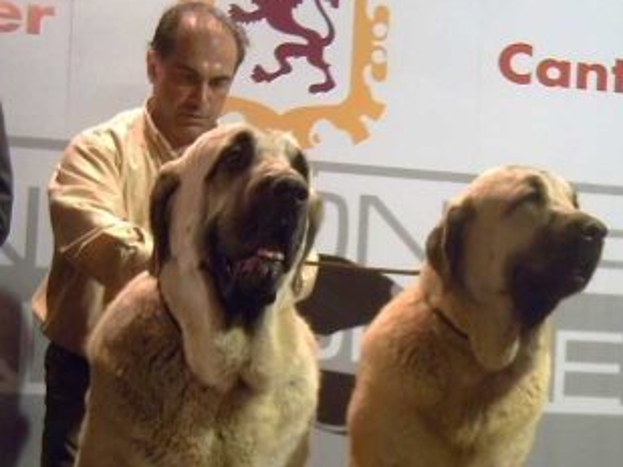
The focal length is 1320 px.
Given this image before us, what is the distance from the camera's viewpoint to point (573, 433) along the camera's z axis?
3.60m

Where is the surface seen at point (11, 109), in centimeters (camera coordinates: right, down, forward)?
(-73, -30, 332)

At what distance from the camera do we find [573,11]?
363 centimetres

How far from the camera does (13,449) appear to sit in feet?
10.8

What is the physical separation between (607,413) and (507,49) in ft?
3.42

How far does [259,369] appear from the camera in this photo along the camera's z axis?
6.86 ft

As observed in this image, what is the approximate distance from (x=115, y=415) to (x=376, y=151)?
1.57 m

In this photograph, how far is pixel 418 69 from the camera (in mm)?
3536

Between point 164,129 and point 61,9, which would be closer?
point 164,129

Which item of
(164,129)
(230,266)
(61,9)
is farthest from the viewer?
(61,9)

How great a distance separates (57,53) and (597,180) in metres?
1.48

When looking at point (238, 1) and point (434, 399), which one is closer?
point (434, 399)

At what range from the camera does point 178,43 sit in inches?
105

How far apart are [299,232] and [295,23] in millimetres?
1539

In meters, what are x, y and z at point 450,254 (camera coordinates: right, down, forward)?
(0.24, 0.04, 2.25)

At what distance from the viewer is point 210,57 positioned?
267 cm

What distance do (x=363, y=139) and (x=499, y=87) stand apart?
1.33ft

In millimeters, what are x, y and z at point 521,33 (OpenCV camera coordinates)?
(568, -543, 3589)

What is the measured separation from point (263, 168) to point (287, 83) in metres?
1.48

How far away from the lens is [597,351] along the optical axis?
3.63m

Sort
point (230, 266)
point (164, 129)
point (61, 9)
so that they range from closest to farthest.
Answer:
point (230, 266) → point (164, 129) → point (61, 9)

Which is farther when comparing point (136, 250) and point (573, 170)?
point (573, 170)

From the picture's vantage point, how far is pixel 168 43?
8.83 feet
